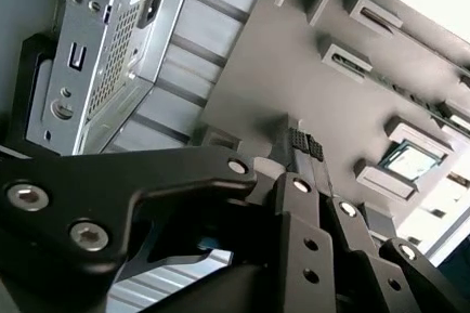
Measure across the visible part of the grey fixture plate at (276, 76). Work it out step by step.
True size ~ 21.2 cm
Edges: (245, 28), (455, 160)
Apparent size = sqrt((455 - 245)**2 + (160 - 28)**2) = 248 px
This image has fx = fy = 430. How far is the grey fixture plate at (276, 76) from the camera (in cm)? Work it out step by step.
Depth = focal length * true size / apparent size = 430 * 21.2 / 248 = 36.8 cm
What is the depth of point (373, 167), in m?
0.38
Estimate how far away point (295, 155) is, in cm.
15.1
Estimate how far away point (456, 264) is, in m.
1.50
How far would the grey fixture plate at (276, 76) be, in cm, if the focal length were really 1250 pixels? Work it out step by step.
Depth = focal length * true size / apparent size = 1250 * 21.2 / 248 = 106.9 cm
